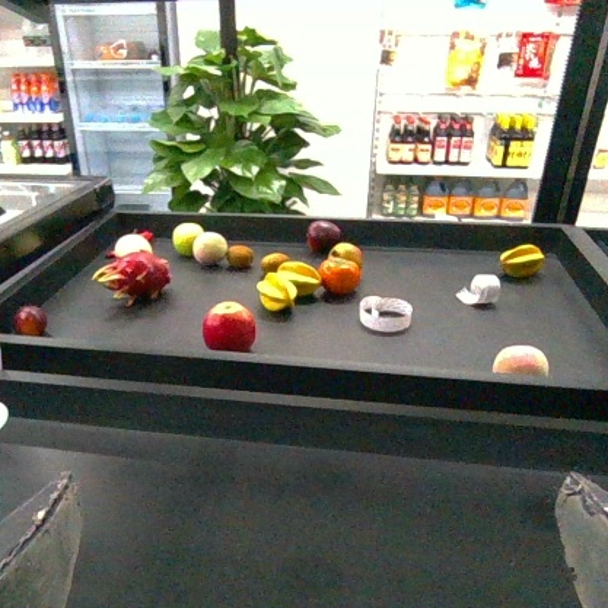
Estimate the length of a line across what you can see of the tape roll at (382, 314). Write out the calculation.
Physical span ≈ 9.5 cm
Edges: (360, 314), (411, 314)
Span in the image = 411 - 360 = 51 px
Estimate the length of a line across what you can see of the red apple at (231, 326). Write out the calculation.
Physical span ≈ 9.0 cm
Edges: (203, 326), (255, 326)
Span in the image = 255 - 203 = 52 px
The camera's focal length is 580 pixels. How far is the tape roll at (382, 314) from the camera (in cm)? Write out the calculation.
Distance from the camera = focal length × physical span / span in the image = 580 × 9.5 / 51 = 108.0 cm
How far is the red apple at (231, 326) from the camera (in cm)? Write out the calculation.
Distance from the camera = focal length × physical span / span in the image = 580 × 9.0 / 52 = 100.4 cm
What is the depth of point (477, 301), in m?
1.162
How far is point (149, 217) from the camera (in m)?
1.551
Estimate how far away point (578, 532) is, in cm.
9.4
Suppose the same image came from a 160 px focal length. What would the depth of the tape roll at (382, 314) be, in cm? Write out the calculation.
Distance from the camera = focal length × physical span / span in the image = 160 × 9.5 / 51 = 29.8 cm
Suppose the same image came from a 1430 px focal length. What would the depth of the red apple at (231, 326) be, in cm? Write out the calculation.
Distance from the camera = focal length × physical span / span in the image = 1430 × 9.0 / 52 = 247.5 cm
